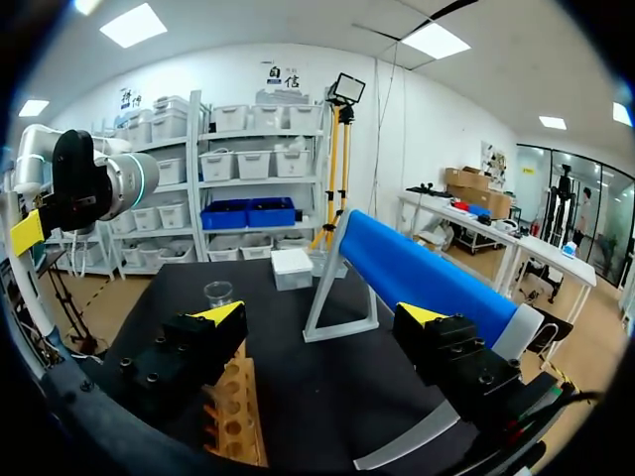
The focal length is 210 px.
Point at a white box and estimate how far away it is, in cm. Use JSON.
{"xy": [292, 268], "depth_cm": 54.9}
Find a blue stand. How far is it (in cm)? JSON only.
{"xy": [427, 273], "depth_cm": 15.9}
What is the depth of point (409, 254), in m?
0.185
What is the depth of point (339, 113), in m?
1.663
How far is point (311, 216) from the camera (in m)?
2.156
